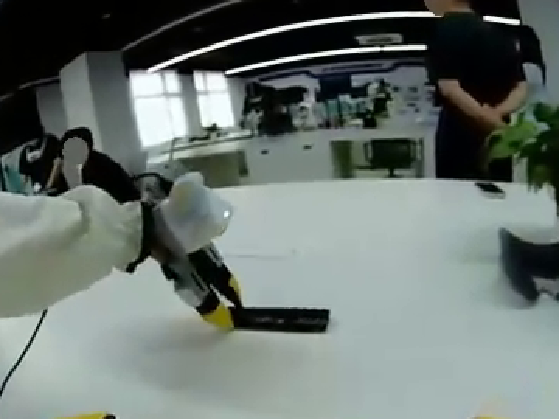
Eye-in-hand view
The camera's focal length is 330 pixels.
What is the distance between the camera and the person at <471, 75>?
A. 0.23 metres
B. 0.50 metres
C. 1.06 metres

C

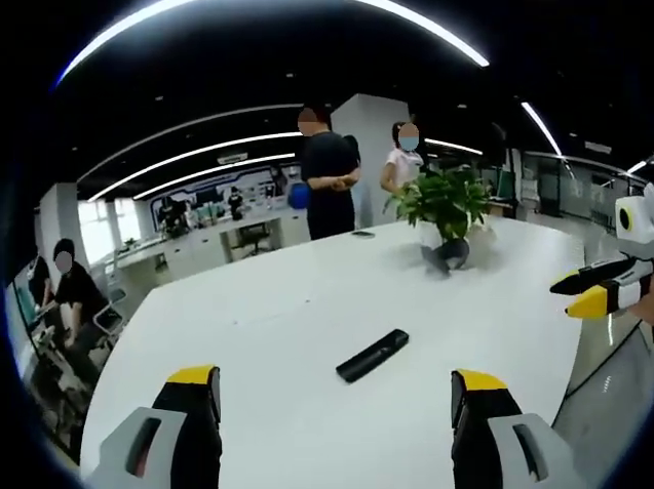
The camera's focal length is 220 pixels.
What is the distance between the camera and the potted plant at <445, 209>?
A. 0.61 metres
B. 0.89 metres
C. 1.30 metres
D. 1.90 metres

A

